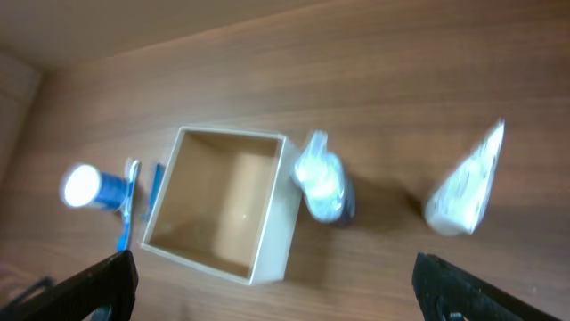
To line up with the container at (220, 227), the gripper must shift left.
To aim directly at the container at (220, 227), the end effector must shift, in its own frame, down.
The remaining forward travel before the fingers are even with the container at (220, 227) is 32 cm.
